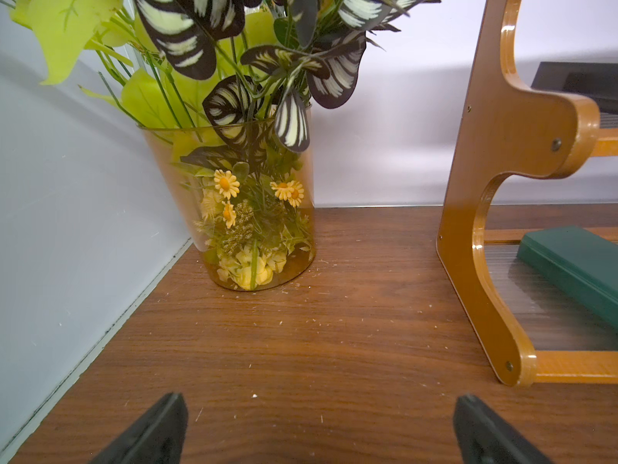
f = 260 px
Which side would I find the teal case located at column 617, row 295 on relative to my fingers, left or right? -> Right
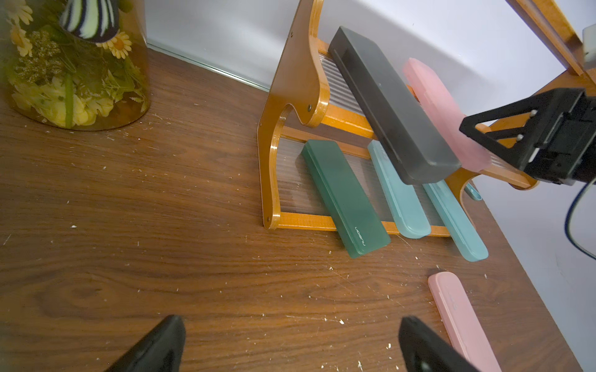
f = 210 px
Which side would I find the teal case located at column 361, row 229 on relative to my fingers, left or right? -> Right
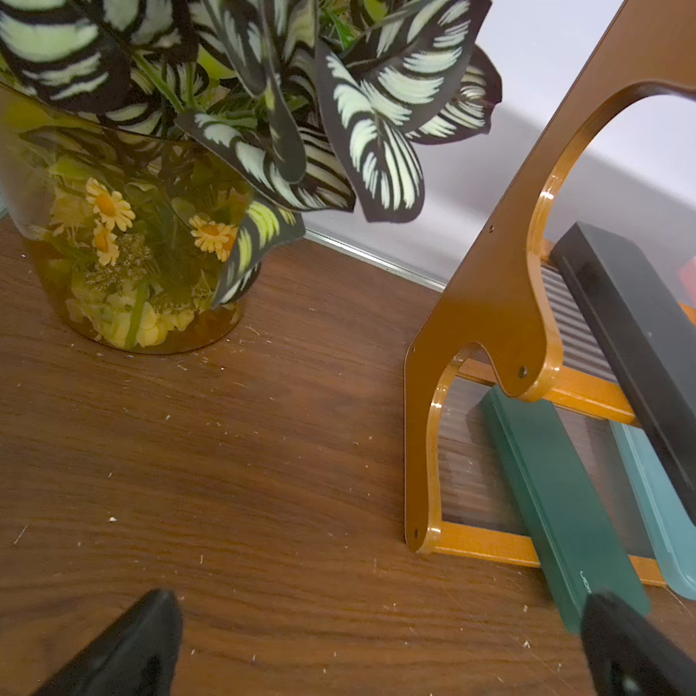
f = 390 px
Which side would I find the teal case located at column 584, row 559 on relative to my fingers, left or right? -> Right
